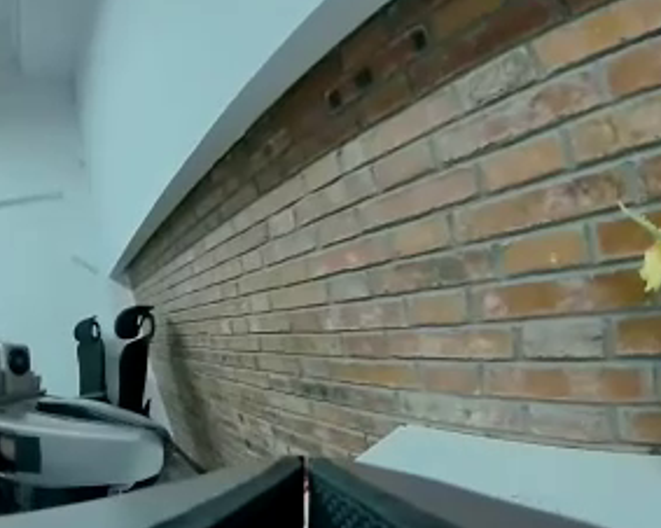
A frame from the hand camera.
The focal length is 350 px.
Of the surface at (596, 80) and the surface at (423, 178), the one with the larger depth is the surface at (423, 178).
The Euclidean distance from the surface at (552, 31) to the surface at (423, 178) measures twenty-seven centimetres.
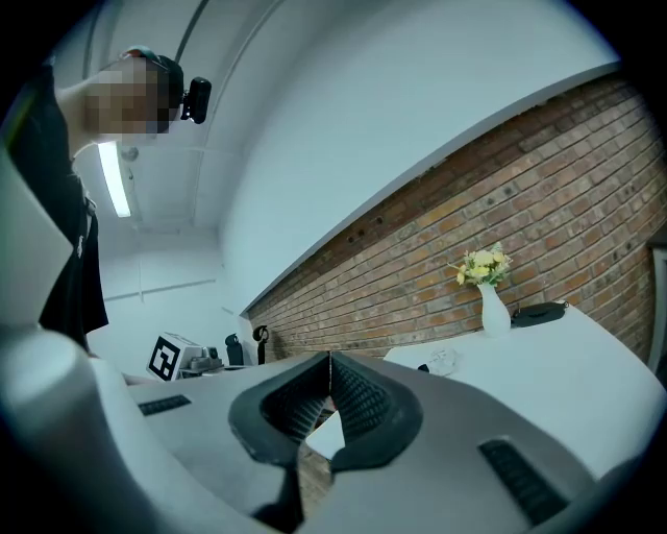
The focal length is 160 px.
Of the surface at (276, 333) and the surface at (395, 377), the one with the larger depth is the surface at (276, 333).
The Euclidean distance from the surface at (240, 145) to the surface at (190, 259) measures one hundred ninety-two centimetres.
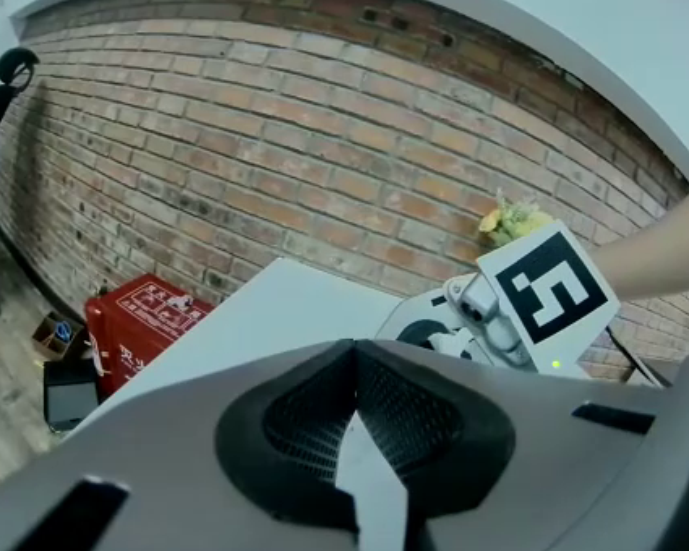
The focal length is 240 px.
Of the surface at (430, 376) and the surface at (571, 287), the one with the larger depth is the surface at (571, 287).
The Euclidean distance from the surface at (446, 36) to the surface at (352, 250) measures fifty-six centimetres.
